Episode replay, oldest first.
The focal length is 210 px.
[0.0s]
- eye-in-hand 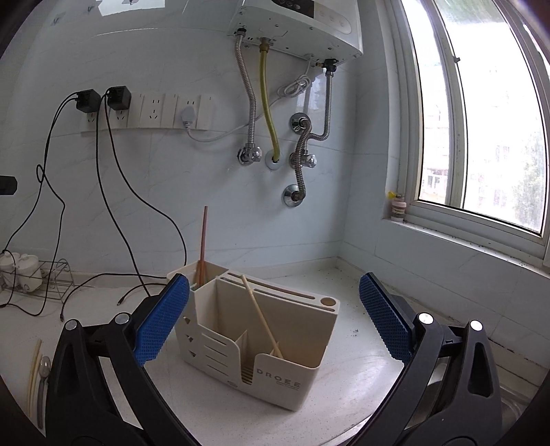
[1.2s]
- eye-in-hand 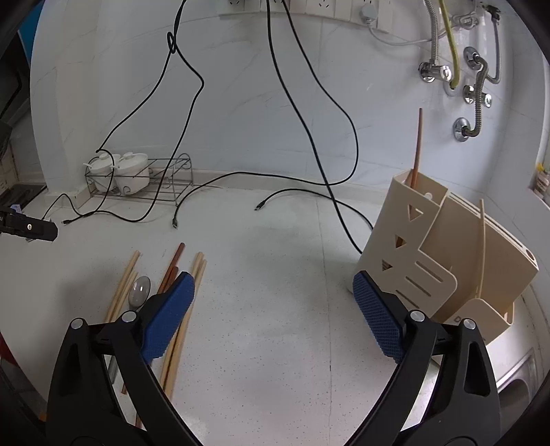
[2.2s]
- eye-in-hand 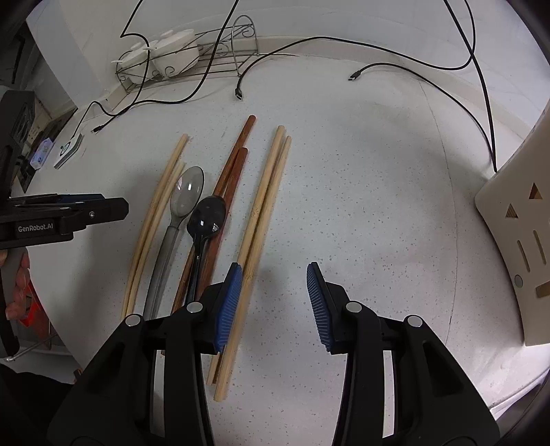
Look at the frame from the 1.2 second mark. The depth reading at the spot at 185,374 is 0.17 meters.
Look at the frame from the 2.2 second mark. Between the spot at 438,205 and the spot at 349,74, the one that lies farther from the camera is the spot at 349,74.
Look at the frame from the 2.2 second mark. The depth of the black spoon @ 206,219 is 0.16 meters.
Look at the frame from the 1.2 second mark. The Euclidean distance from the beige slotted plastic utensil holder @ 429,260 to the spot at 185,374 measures 0.28 meters.
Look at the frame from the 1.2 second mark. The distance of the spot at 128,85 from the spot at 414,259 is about 0.64 meters.
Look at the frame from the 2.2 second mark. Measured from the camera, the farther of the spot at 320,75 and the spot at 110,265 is the spot at 320,75.
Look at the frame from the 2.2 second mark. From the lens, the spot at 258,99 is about 0.24 meters away.
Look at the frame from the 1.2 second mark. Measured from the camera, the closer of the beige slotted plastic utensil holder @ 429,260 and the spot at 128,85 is the beige slotted plastic utensil holder @ 429,260.
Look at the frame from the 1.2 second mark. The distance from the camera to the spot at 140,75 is 0.33 meters.
